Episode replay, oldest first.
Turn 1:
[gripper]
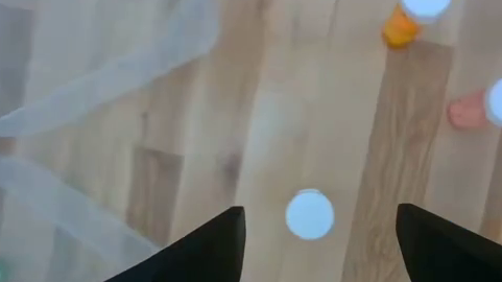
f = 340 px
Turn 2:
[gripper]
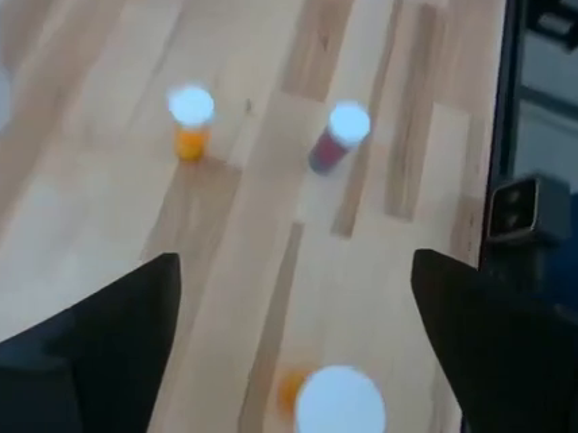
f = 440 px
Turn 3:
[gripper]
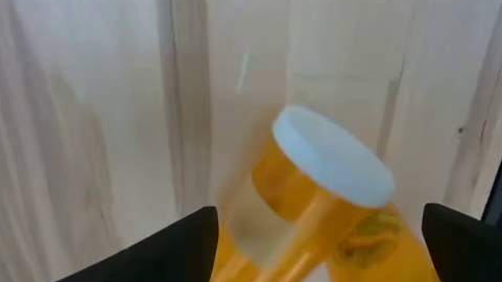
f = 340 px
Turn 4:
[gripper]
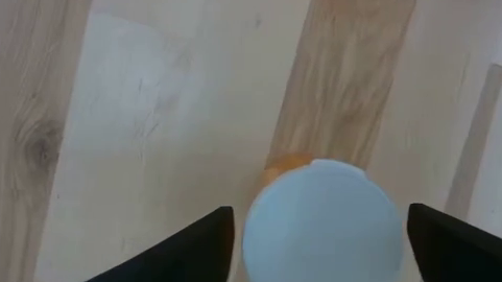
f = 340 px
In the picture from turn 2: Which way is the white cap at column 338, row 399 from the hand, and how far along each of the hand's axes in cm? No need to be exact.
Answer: 3 cm right, 12 cm down and 8 cm forward
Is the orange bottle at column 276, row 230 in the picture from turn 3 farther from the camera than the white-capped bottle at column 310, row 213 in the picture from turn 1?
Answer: no
